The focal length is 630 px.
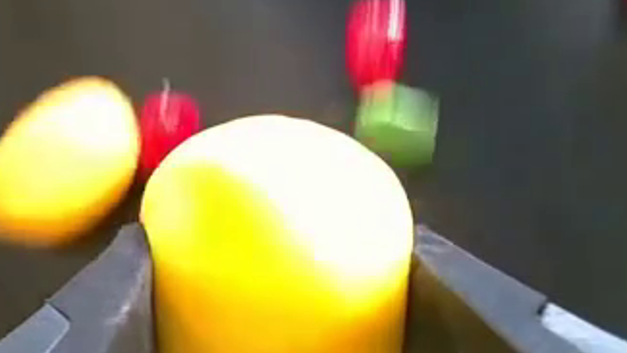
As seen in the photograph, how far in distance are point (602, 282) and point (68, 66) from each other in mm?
280

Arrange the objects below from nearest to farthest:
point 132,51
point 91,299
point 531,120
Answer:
point 91,299, point 531,120, point 132,51

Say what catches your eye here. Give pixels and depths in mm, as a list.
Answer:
- yellow lemon [276, 271]: 85 mm

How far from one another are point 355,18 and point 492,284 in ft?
0.802

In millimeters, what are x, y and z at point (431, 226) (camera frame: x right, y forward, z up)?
(50, 286, -22)

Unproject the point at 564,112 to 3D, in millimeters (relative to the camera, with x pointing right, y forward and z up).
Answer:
(110, 294, 29)

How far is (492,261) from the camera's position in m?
0.279

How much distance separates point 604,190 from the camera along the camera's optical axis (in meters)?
0.282

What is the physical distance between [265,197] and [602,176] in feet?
0.769

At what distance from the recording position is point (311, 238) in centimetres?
8.7

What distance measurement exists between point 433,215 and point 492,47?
87 mm

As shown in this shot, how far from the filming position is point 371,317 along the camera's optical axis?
0.297ft

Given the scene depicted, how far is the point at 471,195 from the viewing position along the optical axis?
0.944 ft

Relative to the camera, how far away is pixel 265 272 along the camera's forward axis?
8.5 cm

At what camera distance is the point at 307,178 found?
0.092m

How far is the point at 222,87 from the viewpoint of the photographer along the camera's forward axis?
0.317m

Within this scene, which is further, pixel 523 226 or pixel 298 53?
pixel 298 53

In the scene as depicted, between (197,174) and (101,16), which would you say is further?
(101,16)
